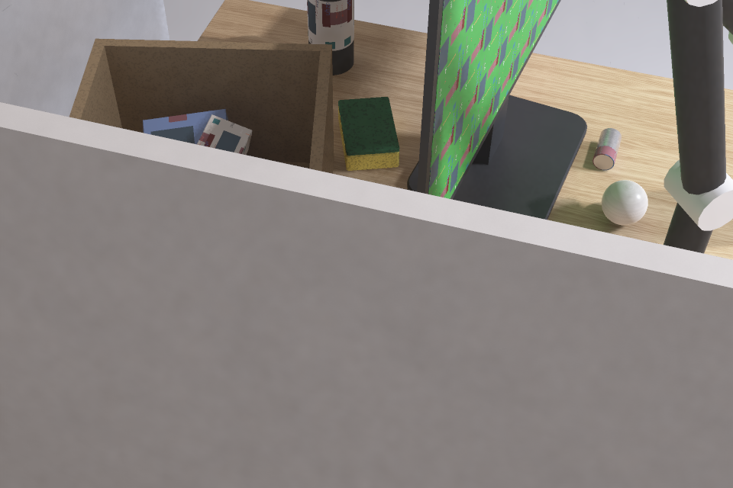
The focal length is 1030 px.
Comparing how far the sponge at (368, 133) and the monitor at (471, 101) are from the camera, the nearer is the monitor.
The real-world width of the sponge at (368, 133) is close to 0.07 meters.
The ball at (624, 202) is roughly 0.05 meters across.
Measured from the camera, the ball at (624, 202) is 1.15 meters away.
